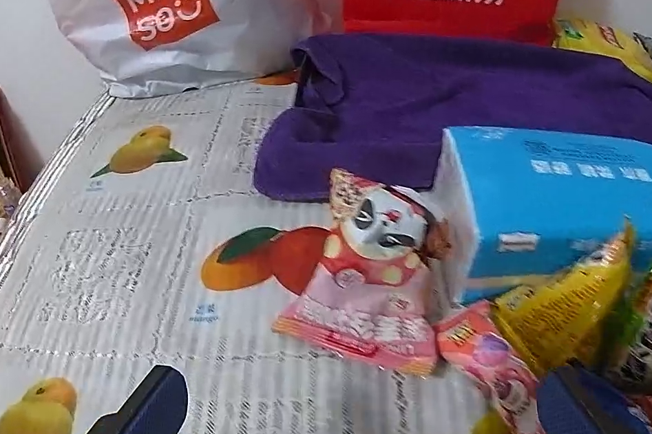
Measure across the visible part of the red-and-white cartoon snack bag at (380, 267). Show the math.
Real size ~ 8.0 cm
Edges: (349, 356), (408, 190)
Size in pixels = sqrt((408 - 349)**2 + (356 - 190)**2) = 176 px
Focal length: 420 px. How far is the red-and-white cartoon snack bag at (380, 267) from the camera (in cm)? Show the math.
Distance from the camera = focal length * real size / size in pixels = 420 * 8.0 / 176 = 19.1 cm
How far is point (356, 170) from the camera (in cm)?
25.2
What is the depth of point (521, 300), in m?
0.192
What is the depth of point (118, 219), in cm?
26.1
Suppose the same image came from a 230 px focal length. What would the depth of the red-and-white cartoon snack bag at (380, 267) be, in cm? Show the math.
Distance from the camera = focal length * real size / size in pixels = 230 * 8.0 / 176 = 10.5 cm
